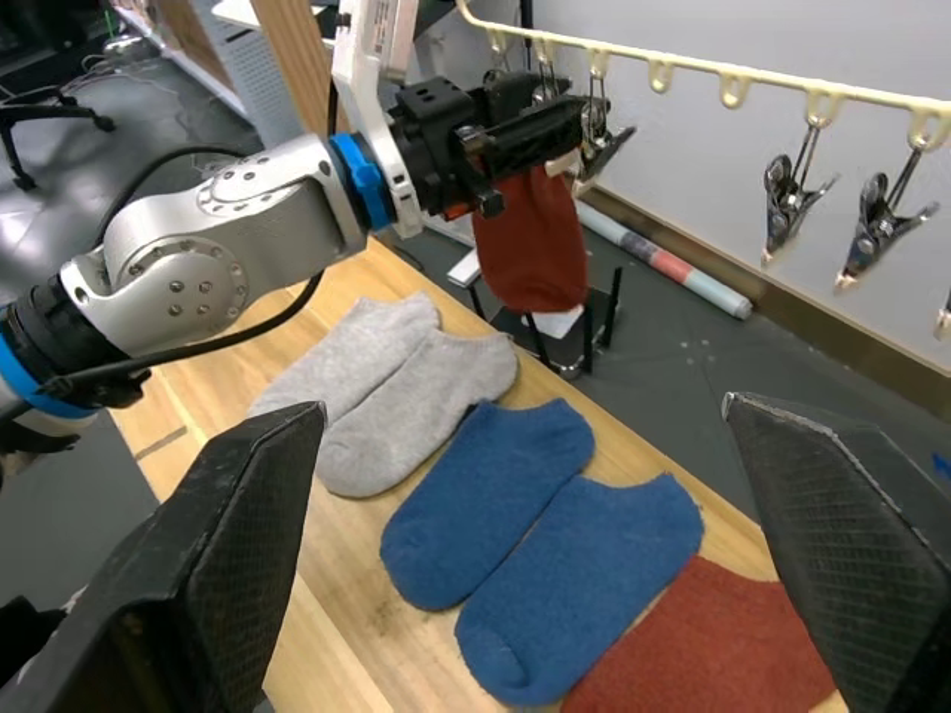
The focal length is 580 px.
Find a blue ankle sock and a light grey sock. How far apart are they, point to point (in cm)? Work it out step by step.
Blue ankle sock: pixel (480, 498), depth ≈ 38.1 cm
Light grey sock: pixel (378, 444), depth ≈ 41.9 cm
Gap in the image plane ≈ 7.9 cm
Depth gap = 41.9 - 38.1 = 3.8 cm
Total distance = sqrt(gap in the image plane^2 + depth gap^2) = sqrt(7.9^2 + 3.8^2) = 8.8 cm
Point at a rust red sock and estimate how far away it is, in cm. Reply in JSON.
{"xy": [724, 645], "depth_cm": 31.5}
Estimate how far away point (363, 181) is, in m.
0.252
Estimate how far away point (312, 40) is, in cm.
49.8
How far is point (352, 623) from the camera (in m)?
0.359
